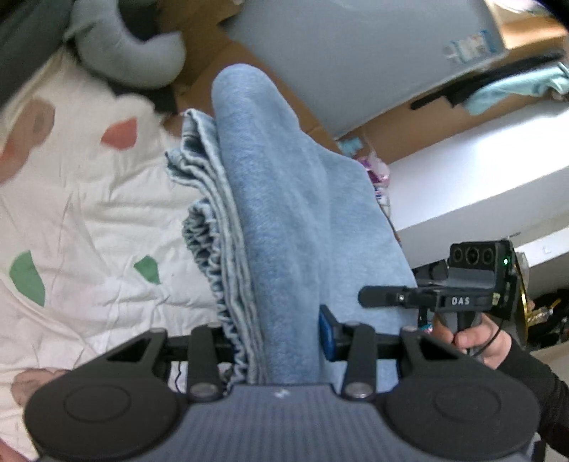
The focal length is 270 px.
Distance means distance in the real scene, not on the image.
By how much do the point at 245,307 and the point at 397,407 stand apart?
7.0 centimetres

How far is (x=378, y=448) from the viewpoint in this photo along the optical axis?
0.038 m

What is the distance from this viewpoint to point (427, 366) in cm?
6.3

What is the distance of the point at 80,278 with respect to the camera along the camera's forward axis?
29.7cm

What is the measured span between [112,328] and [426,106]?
1.022m

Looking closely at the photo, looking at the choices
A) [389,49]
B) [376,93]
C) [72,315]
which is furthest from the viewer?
[376,93]

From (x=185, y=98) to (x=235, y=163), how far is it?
623mm

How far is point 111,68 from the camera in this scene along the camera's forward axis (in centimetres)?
29.2

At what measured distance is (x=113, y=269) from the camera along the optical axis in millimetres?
345

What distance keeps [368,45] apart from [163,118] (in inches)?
18.76

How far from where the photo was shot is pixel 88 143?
12.28 inches

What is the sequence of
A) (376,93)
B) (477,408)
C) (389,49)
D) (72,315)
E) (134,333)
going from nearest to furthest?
(477,408)
(72,315)
(134,333)
(389,49)
(376,93)

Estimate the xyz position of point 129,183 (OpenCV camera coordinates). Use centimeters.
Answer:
(-26.2, -11.5, 39.4)

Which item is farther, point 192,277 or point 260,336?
point 192,277

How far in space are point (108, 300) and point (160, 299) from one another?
90 mm

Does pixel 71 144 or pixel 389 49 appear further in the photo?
pixel 389 49

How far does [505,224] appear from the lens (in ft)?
2.106

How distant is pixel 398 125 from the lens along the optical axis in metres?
0.797

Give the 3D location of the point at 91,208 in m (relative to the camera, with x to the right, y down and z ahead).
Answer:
(-0.291, -0.065, 0.328)

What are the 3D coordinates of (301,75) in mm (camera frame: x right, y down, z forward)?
(44, -402, 515)

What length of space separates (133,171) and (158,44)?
0.258 meters

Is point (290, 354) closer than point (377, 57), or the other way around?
point (290, 354)

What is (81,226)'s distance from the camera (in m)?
0.313
